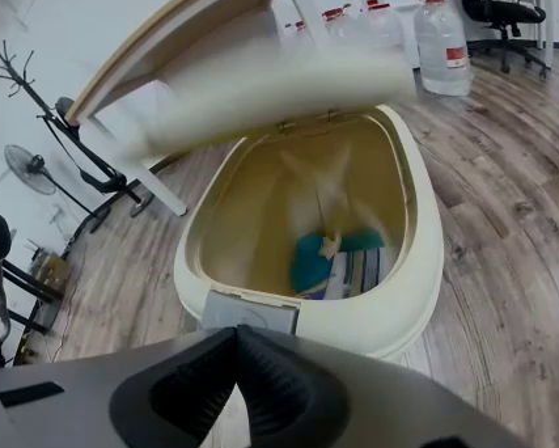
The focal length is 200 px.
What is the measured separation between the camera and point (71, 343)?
0.77 m

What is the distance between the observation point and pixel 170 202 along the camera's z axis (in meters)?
1.05

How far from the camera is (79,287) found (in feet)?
3.82

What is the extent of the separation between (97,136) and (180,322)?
0.94m

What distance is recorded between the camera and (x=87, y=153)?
3.683 ft

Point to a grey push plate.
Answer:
(250, 311)

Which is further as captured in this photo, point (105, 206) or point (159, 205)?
point (105, 206)

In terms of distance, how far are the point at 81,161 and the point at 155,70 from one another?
1.76m

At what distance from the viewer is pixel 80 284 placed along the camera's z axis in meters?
1.18

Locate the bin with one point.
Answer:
(409, 283)

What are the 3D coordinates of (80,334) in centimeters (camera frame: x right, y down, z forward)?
(-125.9, 74.4, 79.9)

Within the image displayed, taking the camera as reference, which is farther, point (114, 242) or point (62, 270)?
point (62, 270)

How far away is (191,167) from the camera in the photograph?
63.08 inches

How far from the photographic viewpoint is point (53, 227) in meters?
1.98

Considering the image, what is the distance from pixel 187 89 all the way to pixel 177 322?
178.8 cm

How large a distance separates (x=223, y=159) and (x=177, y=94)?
2.645 ft

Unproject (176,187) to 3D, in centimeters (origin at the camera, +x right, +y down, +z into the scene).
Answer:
(-82.3, -30.0, 145.9)

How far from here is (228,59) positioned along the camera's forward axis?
4.394 feet

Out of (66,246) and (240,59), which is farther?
(66,246)
